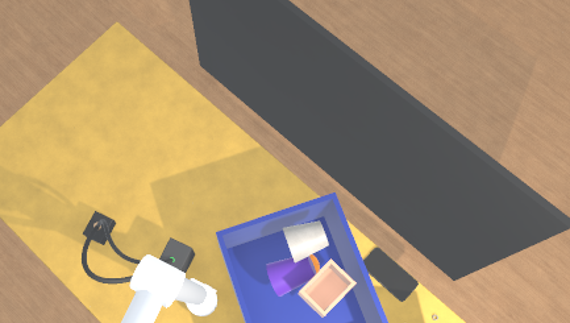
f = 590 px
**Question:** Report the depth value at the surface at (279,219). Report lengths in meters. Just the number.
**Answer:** 1.44

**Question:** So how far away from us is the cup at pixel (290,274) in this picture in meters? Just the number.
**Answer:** 1.41

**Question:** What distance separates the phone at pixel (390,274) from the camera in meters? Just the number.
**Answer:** 1.53

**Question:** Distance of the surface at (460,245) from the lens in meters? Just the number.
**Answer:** 1.95

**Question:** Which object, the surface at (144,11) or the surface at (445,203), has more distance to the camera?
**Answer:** surface at (144,11)

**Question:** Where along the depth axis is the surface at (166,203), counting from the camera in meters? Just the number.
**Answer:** 1.57

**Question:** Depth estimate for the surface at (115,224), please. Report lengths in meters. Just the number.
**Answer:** 1.54

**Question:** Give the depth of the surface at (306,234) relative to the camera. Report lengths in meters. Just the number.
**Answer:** 1.37

